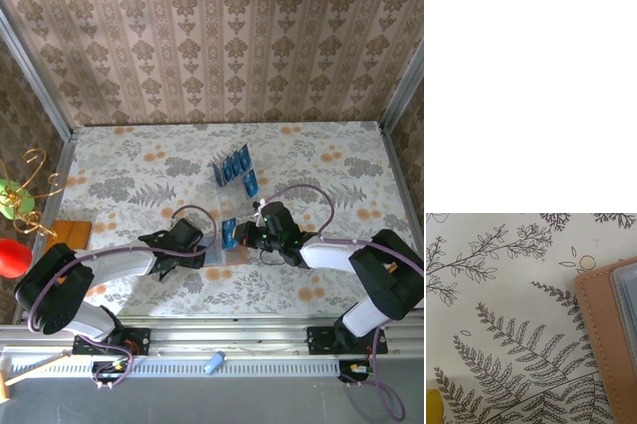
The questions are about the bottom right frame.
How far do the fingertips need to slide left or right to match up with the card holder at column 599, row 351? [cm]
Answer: 2.2 centimeters right
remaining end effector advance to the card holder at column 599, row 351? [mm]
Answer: 15 millimeters
